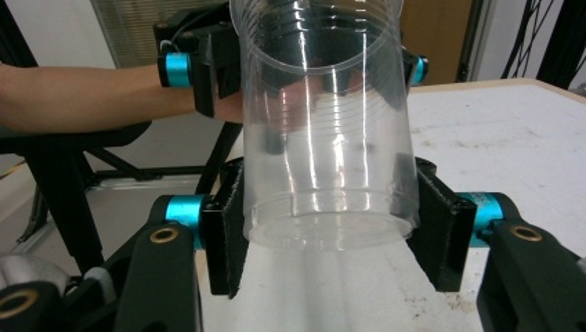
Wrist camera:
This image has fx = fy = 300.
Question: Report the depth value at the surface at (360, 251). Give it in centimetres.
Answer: 23.4 centimetres or so.

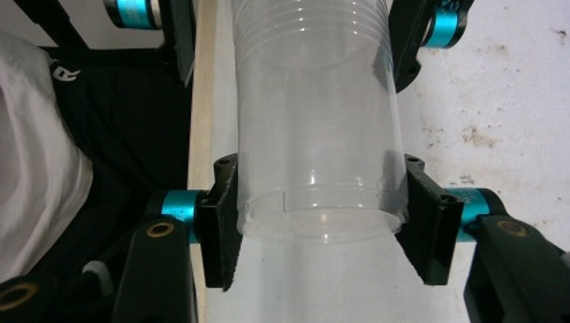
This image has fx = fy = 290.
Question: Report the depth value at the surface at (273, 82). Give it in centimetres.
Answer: 8.3 centimetres or so.

